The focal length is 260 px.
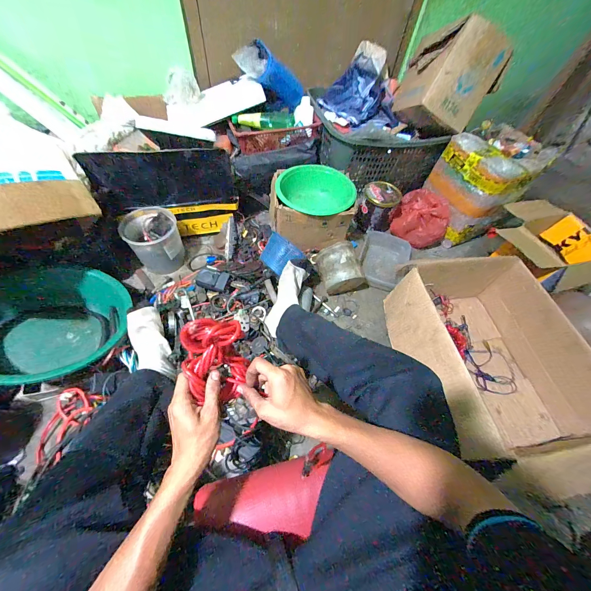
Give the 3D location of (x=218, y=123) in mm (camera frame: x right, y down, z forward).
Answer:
(-266, -598, 920)

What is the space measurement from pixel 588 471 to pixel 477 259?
59.6 cm

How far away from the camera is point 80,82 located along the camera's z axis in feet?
2.80

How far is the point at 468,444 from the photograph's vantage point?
25.18 inches

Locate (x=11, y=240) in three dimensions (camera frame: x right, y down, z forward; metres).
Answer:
(-0.714, -0.139, 0.665)

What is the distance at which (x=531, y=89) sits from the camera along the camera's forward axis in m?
1.02

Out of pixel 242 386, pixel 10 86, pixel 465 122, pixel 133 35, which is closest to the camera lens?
pixel 242 386

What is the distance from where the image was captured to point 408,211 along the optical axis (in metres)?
1.11

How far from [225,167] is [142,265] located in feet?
1.49

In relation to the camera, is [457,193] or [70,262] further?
[457,193]

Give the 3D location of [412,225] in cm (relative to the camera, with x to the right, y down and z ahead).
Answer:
(46.1, -27.5, 104.2)

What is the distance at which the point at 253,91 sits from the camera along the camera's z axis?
0.91 metres

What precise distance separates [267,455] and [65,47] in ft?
4.29

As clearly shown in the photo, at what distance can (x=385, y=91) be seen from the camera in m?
1.04

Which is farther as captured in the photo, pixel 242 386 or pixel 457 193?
pixel 457 193

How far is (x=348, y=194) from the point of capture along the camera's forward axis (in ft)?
3.04

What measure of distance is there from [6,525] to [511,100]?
2068 millimetres

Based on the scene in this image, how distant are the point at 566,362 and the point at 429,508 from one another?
2.170ft

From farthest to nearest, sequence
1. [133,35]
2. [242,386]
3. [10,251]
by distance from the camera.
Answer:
[133,35], [10,251], [242,386]

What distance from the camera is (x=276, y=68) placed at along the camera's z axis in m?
0.88

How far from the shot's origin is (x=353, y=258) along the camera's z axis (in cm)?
85.1

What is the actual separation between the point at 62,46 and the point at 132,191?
1.478ft

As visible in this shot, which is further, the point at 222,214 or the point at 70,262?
the point at 222,214
